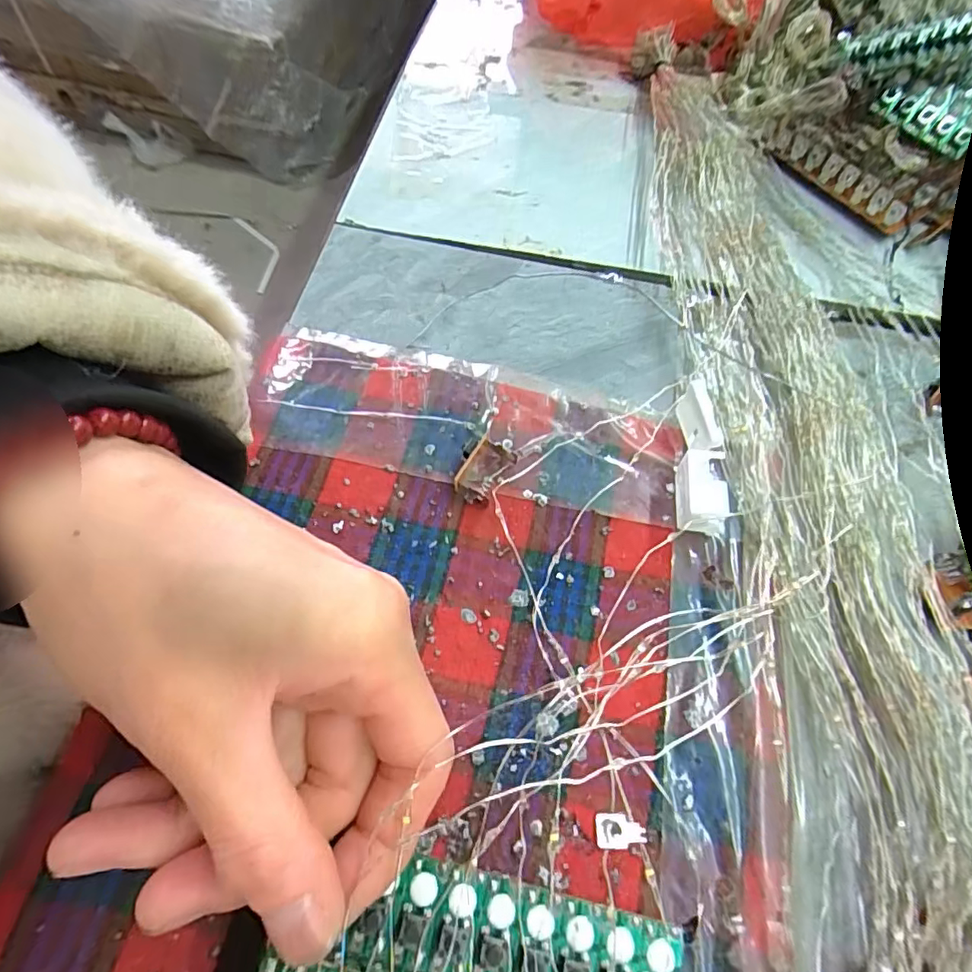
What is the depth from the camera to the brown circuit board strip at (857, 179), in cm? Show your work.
Opposite edges: (783, 131), (917, 219)
Physical size parallel to the image plane ≈ 7.7 cm
Size in the image = √((917 − 783)² + (219 − 131)²) = 160 px
Focal length ≈ 550 px
Depth = focal length × physical size ÷ size in the image = 550 × 7.7 ÷ 160 = 26.5 cm
